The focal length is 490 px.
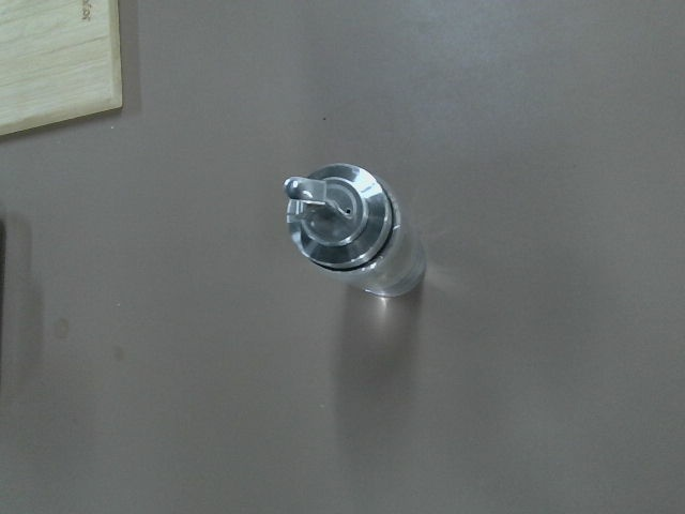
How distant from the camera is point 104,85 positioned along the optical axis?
1.507ft

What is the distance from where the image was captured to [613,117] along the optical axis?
373 millimetres

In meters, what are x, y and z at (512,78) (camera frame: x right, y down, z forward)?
(0.134, -0.140, 0.393)

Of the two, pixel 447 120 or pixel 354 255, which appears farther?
pixel 447 120

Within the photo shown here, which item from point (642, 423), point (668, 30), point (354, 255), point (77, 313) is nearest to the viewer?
point (354, 255)

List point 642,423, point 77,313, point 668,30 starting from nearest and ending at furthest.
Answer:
1. point 642,423
2. point 668,30
3. point 77,313

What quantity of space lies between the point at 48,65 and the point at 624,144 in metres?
0.52

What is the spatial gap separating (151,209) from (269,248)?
4.78 inches

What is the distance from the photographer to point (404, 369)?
0.39 metres

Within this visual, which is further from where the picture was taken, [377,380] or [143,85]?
[143,85]

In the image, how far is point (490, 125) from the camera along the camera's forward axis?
392mm

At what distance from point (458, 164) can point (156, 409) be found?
329mm

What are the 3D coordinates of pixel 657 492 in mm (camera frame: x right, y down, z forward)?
(217, 163, 339)

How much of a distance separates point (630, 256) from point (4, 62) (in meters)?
0.59

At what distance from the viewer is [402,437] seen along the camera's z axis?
381 mm

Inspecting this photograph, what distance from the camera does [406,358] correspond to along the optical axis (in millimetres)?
387

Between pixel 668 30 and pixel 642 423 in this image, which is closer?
pixel 642 423

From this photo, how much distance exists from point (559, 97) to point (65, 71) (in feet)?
1.46

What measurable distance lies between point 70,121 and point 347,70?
278 mm

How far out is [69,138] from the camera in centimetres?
48.1

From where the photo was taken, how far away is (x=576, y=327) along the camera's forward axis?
0.36 m

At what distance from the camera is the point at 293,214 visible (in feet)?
0.80

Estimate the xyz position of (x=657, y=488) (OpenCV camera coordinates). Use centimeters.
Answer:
(21.7, 16.1, 34.0)
